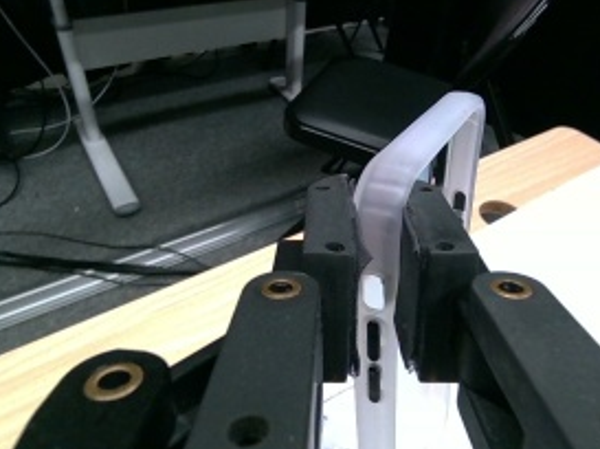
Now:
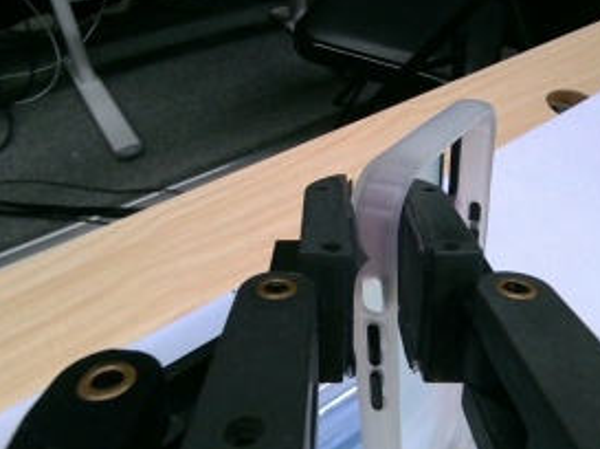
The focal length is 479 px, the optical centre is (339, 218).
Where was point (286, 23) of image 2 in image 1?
[283, 92]
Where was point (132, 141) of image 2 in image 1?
[131, 200]
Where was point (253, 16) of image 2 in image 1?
[253, 83]
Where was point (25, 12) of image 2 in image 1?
[40, 73]
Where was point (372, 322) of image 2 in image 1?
moved
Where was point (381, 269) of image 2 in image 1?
moved
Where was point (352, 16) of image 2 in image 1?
[337, 103]
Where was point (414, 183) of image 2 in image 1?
on the gripper
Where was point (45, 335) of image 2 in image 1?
hidden
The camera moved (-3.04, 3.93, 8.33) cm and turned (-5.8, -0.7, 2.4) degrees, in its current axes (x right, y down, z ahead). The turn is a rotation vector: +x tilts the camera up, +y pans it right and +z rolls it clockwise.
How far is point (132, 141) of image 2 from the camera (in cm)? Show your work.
In image 1: (131, 200)
Lens distortion: small
With the camera's turn undone = (131, 200) rotated by (5.8, 0.7, -2.4) degrees = (135, 160)
Disparity in y = 160 - 141 = 19 px
Pixels from centre = 160 - 218 = -58 px
Depth = (focal length * move down - pixels from centre * move ahead) / disparity = (479 * 3.93 - (-58) * 8.33) / 19 = (1882.47 - (-483.14)) / 19 = 2365.61 / 19 = 124.5 cm
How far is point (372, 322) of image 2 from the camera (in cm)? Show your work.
In image 1: it moved, so can't triangulate
Estimated depth ≈ 10.1 cm
